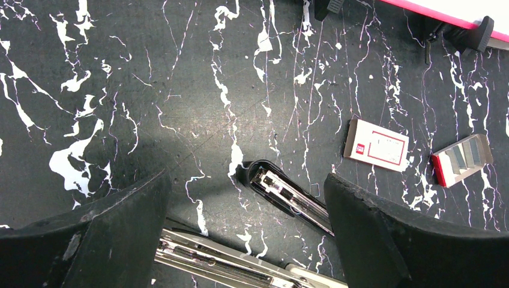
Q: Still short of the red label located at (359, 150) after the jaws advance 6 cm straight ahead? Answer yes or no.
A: Yes
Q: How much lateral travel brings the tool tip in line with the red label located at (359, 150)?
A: 11.0 cm right
